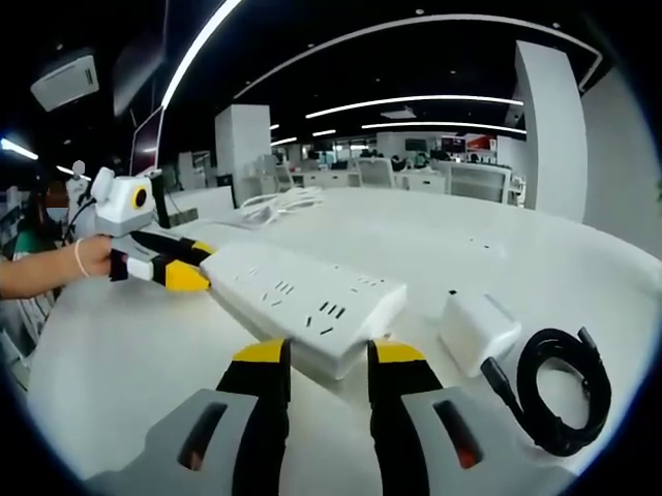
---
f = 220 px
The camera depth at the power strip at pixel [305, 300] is 5.7in.
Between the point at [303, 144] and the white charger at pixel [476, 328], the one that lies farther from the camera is the point at [303, 144].
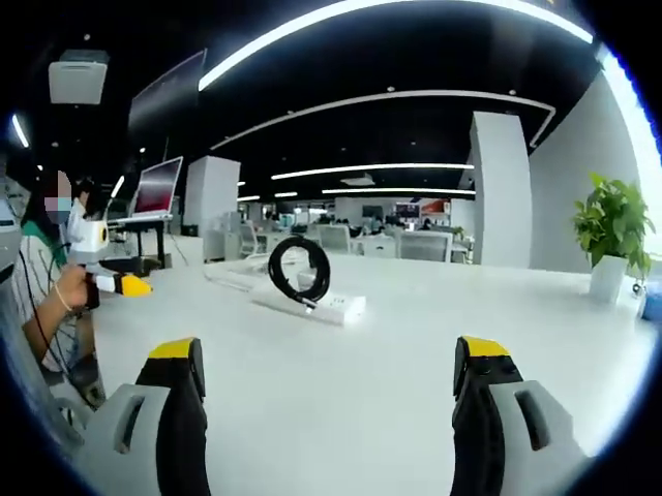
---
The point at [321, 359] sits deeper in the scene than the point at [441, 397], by 3.2in.
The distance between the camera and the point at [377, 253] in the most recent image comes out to 96.7in.
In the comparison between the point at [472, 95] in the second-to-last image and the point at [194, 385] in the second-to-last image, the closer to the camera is the point at [194, 385] in the second-to-last image.
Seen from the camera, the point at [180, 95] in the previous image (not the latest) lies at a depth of 104.2in.
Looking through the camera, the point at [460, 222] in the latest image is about 174.4in away.
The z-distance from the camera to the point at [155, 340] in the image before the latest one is 5.2in.
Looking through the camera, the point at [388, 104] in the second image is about 105.0in away.
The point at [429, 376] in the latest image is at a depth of 7.3in.
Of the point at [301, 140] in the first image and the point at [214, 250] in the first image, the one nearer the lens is the point at [214, 250] in the first image.
